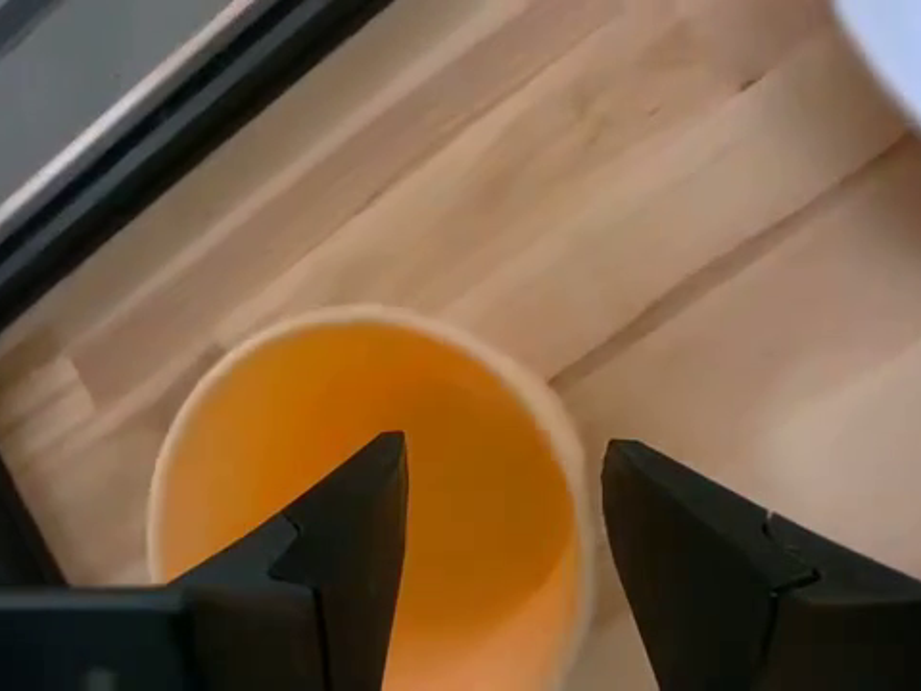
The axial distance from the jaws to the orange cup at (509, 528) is 7.8 centimetres.
